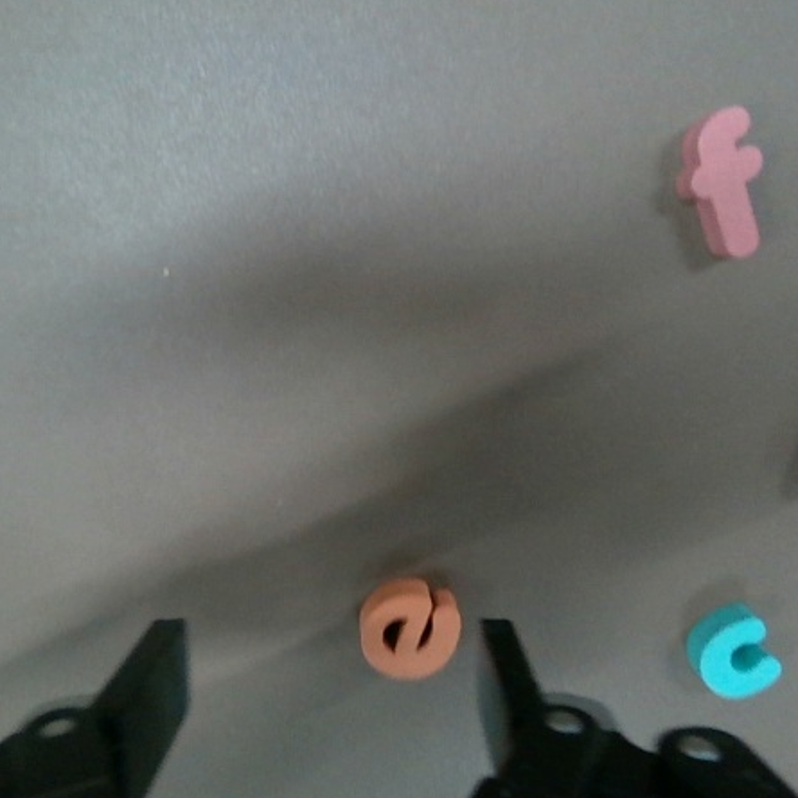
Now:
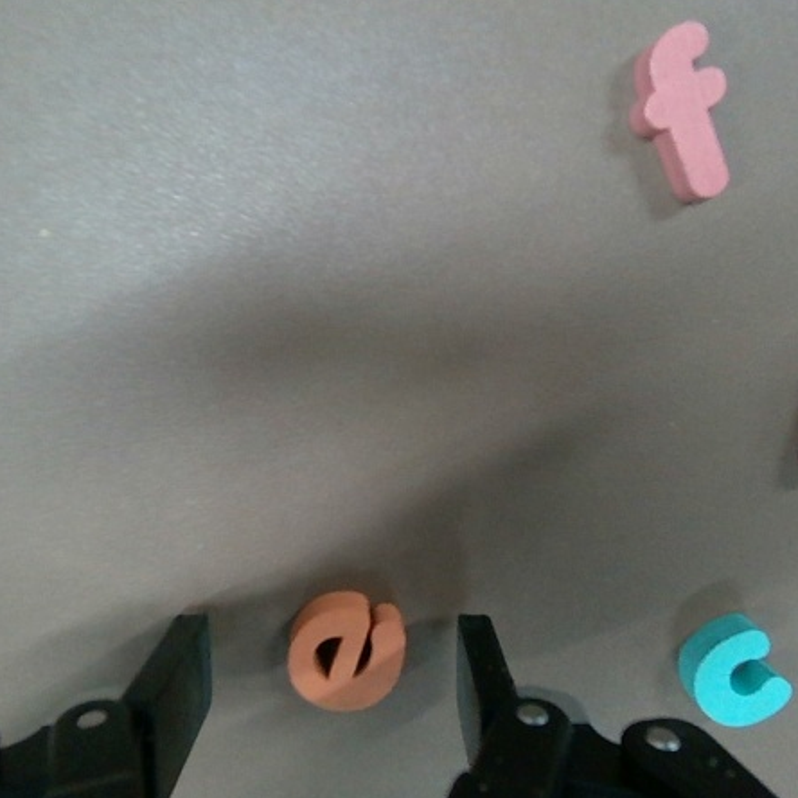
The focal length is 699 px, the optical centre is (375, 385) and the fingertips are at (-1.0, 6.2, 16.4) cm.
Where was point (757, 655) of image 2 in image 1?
[755, 639]
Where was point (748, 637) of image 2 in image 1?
[748, 623]
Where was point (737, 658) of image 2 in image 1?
[738, 641]
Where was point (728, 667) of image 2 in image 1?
[730, 648]
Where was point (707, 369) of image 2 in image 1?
[726, 398]
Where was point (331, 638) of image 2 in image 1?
[398, 620]
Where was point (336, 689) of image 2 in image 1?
[401, 661]
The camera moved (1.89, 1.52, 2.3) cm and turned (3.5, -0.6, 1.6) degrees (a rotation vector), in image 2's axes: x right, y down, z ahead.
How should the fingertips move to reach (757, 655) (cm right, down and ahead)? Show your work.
Match in image 1: (755, 639)
Lens distortion: small
With the camera's turn undone = (755, 639) rotated by (-3.5, 0.6, -1.6) degrees = (782, 679)
Shift in x = 782 - 757 = 25 px
Pixels from centre = 782 - 375 = 407 px
Depth = (focal length * move right - pixels from centre * move ahead) / shift = (699 * 1.89 - 407 * 2.3) / 25 = (1321.11 - 936.1) / 25 = 385.01 / 25 = 15.4 cm
Right of the camera = (x - centre x) * depth / focal length = (757 - 375) * 15.4 / 699 = 8.4 cm
Down from the camera = (y - centre y) * depth / focal length = (655 - 385) * 15.4 / 699 = 5.9 cm
Offset = (right, down, depth) - fingertips = (8.4, 5.9, 15.4) - (-1.0, 6.2, 16.4) = (9.4, -0.3, -1.0) cm
If I closed now, would that point be between the fingertips? no
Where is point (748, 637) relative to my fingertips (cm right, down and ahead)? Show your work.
Match in image 1: (748, 623)
Lens distortion: small
With the camera's turn undone = (748, 623) rotated by (-3.5, 0.6, -1.6) degrees = (773, 662)
Shift in x = 773 - 748 = 25 px
Pixels from centre = 773 - 375 = 398 px
Depth = (focal length * move right - pixels from centre * move ahead) / shift = (699 * 1.89 - 398 * 2.3) / 25 = (1321.11 - 915.4) / 25 = 405.71 / 25 = 16.2 cm
Right of the camera = (x - centre x) * depth / focal length = (748 - 375) * 16.2 / 699 = 8.6 cm
Down from the camera = (y - centre y) * depth / focal length = (637 - 385) * 16.2 / 699 = 5.8 cm
Offset = (right, down, depth) - fingertips = (8.6, 5.8, 16.2) - (-1.0, 6.2, 16.4) = (9.6, -0.4, -0.2) cm
If I closed now, would that point be between the fingertips? no
